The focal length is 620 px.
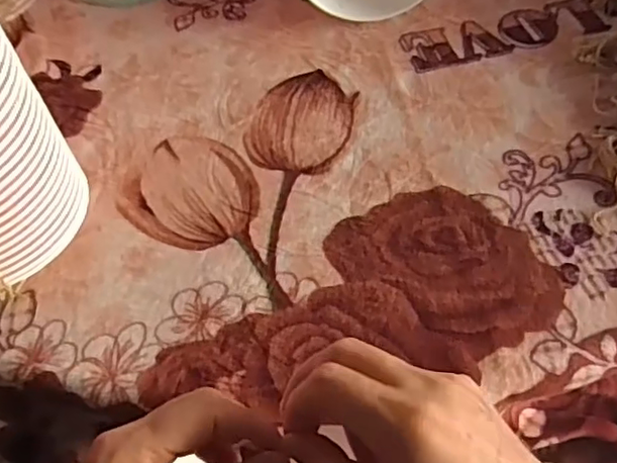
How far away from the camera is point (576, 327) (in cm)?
41.8

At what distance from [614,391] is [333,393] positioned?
366mm

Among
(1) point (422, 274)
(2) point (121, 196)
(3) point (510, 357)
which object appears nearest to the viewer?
(3) point (510, 357)

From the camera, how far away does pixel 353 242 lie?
18.95 inches

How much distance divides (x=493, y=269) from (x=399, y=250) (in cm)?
7.2

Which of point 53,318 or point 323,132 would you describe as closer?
point 53,318

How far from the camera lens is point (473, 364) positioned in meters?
0.410

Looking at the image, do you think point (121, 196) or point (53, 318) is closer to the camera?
point (53, 318)

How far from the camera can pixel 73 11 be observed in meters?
0.708

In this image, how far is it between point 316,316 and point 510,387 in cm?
14.2

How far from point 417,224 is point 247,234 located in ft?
0.442

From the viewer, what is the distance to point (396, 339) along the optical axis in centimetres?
42.5

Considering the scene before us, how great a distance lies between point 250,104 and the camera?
1.925ft

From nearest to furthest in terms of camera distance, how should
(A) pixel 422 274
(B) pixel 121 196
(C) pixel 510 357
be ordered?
(C) pixel 510 357, (A) pixel 422 274, (B) pixel 121 196

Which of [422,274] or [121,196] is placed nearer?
[422,274]

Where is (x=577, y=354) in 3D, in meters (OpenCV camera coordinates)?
(0.185, 0.085, 0.408)

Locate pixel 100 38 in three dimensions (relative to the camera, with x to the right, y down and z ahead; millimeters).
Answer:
(-215, -199, 671)

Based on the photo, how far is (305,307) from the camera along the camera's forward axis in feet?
1.473

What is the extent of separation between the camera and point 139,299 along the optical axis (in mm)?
466

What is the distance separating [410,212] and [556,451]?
0.225 m

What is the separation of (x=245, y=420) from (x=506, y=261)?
268 millimetres

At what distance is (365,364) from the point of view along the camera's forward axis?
246mm

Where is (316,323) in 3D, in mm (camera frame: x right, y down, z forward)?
(8, 67, 441)
